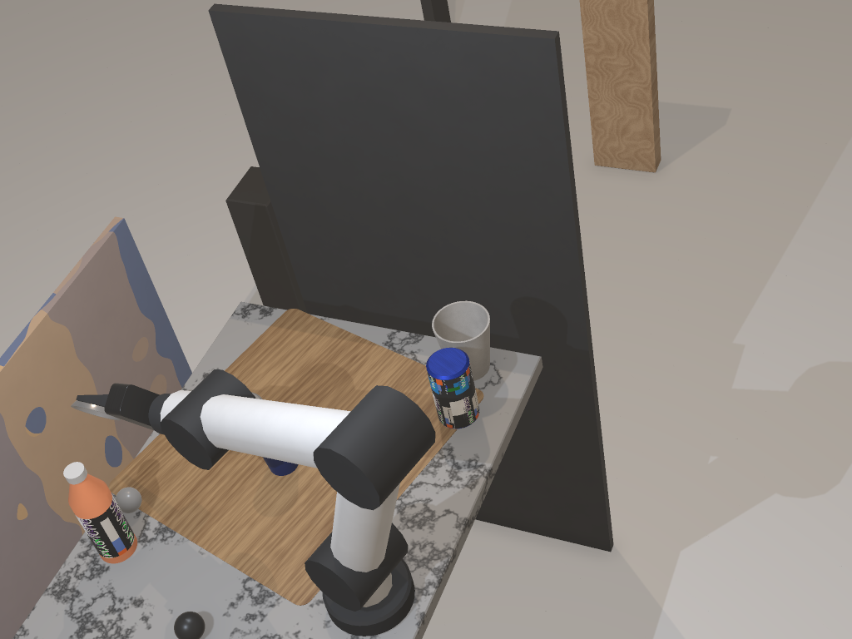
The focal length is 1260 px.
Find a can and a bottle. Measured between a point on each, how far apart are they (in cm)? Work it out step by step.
Can: at (453, 388), depth ≈ 188.6 cm
Bottle: at (99, 515), depth ≈ 180.7 cm
Offset across the image ≈ 53.8 cm
Depth offset = 188.6 − 180.7 = 7.9 cm
Distance = √(offset across the image² + depth offset²) = √(53.8² + 7.9²) = 54.4 cm
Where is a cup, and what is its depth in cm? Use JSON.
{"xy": [465, 328], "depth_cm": 203.4}
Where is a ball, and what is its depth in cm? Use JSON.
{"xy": [189, 626], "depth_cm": 173.7}
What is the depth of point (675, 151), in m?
3.617
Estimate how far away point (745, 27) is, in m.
3.990
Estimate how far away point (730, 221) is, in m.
3.374
